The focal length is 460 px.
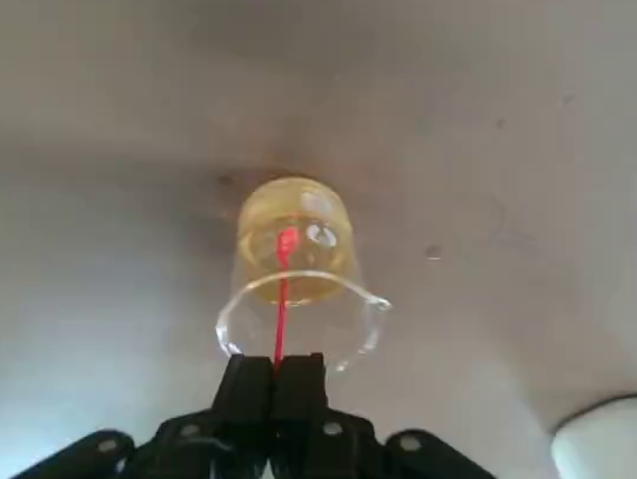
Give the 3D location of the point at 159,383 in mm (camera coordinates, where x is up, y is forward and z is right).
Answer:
(-125, 392, -139)

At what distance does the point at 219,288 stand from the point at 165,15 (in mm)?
182

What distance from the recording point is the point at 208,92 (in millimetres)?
242

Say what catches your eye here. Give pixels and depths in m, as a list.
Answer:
- measuring cup [294,255]: 0.221 m
- orange solution [294,224]: 0.235 m

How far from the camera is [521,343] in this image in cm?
38.3

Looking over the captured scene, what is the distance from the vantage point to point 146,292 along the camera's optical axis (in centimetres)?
32.7

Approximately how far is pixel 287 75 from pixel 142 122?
0.09 metres

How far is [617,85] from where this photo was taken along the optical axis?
0.25 metres

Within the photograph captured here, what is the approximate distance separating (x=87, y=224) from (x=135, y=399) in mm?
193

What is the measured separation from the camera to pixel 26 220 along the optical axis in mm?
285

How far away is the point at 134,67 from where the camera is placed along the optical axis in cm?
23.3

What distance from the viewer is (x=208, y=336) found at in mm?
359

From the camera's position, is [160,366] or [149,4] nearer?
[149,4]

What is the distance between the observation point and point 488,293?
0.35 meters

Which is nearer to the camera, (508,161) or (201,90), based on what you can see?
(201,90)

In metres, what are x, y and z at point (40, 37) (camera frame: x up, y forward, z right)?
(0.101, 0.221, -0.139)

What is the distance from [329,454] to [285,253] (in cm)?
13.6

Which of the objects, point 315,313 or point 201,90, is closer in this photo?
point 201,90
